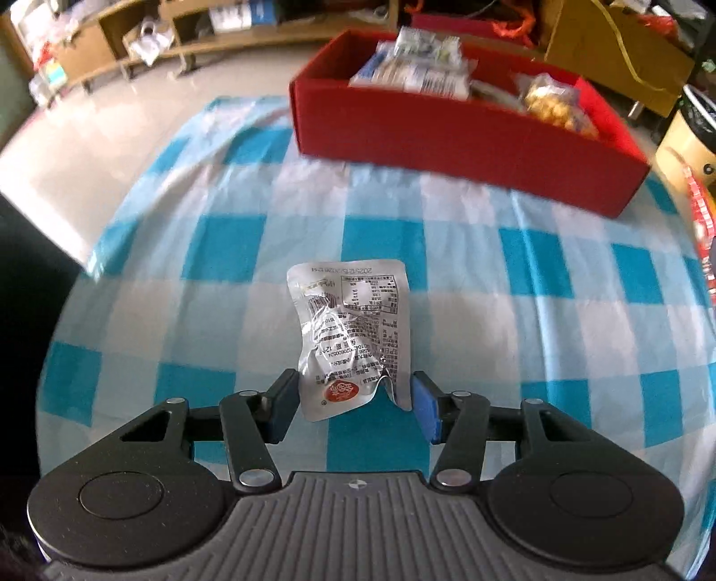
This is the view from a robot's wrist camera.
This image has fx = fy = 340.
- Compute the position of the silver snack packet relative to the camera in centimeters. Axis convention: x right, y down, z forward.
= (-0.2, 1.3, 15.2)
